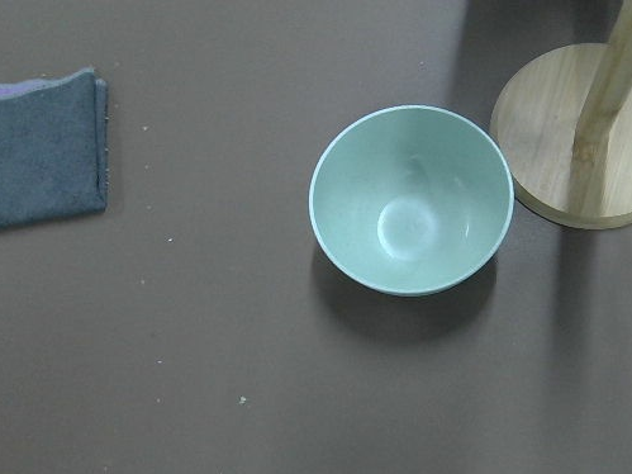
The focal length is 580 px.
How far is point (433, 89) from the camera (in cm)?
46.3
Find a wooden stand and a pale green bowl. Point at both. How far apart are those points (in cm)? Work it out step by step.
Wooden stand: at (593, 129), depth ~ 41.1 cm
Pale green bowl: at (413, 184), depth ~ 42.8 cm
Gap across the image ~ 13.1 cm
Depth gap = 42.8 - 41.1 = 1.7 cm
Total distance = sqrt(gap across the image**2 + depth gap**2) = sqrt(13.1**2 + 1.7**2) = 13.2 cm
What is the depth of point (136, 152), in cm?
46.7
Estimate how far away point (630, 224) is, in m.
0.424
